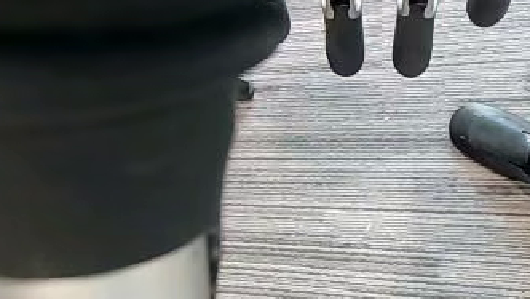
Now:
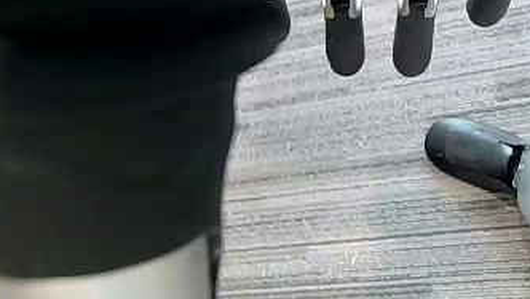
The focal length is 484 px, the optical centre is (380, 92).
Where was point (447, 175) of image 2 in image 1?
[467, 158]
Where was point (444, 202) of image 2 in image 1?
[461, 183]
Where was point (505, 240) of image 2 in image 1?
[516, 227]
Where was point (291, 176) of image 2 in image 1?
[315, 142]
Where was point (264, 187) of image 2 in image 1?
[289, 148]
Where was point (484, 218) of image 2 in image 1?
[498, 203]
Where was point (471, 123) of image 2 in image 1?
[497, 110]
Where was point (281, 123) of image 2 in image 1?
[310, 90]
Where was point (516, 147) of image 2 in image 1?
out of view
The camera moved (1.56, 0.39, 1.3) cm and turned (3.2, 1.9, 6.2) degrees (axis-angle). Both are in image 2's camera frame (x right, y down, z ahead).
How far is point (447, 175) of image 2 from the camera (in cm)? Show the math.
In image 1: (467, 158)
Lens distortion: small
Corrected for the turn = (467, 158) rotated by (-3.2, -1.9, -6.2) degrees = (459, 176)
Disparity in x = 459 − 447 = 12 px
Pixels from centre = 459 − 380 = 79 px
Depth = (focal length × move right − pixels from centre × move ahead) / disparity = (484 × 1.56 − 79 × 1.3) / 12 = (755.04 − 102.7) / 12 = 652.34 / 12 = 54.4 cm
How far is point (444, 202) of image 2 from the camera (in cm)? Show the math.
In image 1: (461, 183)
Lens distortion: small
Corrected for the turn = (461, 183) rotated by (-3.2, -1.9, -6.2) degrees = (456, 202)
Disparity in x = 456 − 444 = 12 px
Pixels from centre = 456 − 380 = 76 px
Depth = (focal length × move right − pixels from centre × move ahead) / disparity = (484 × 1.56 − 76 × 1.3) / 12 = (755.04 − 98.8) / 12 = 656.24 / 12 = 54.7 cm
